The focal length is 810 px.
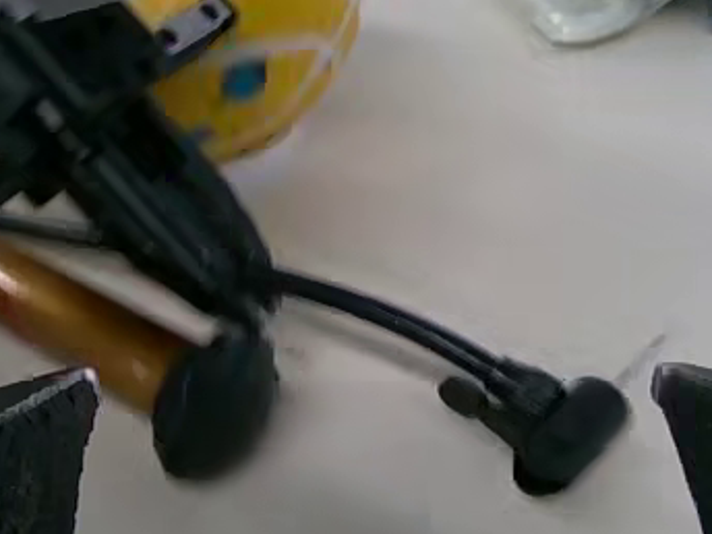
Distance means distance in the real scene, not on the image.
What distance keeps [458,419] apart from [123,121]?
0.13 m

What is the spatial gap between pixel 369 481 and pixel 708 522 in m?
0.14

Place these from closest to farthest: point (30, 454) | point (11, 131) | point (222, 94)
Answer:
point (30, 454)
point (11, 131)
point (222, 94)

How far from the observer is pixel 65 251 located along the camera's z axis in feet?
1.01

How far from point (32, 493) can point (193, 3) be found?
0.727 feet

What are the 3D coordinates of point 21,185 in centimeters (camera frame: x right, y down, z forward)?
(-9.2, -2.3, 22.2)

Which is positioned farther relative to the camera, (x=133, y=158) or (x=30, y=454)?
(x=133, y=158)

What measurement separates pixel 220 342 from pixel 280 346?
44 mm

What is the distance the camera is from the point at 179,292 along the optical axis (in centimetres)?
24.2

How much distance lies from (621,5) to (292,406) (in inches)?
12.97

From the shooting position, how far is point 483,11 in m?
0.51

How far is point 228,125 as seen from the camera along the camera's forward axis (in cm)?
30.5

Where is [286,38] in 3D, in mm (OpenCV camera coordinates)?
(-25, -80, 294)

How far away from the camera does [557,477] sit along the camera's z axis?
214mm

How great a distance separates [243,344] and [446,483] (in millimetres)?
70

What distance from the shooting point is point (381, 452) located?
0.24 meters

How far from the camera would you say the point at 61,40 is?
0.21 metres

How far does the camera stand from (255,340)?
0.774 feet

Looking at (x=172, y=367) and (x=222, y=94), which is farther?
(x=222, y=94)

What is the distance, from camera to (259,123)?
31.3 centimetres

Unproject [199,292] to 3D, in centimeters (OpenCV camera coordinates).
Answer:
(-4.6, 0.8, 23.8)

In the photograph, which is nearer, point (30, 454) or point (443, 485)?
point (30, 454)

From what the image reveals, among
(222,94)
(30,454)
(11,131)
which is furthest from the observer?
(222,94)
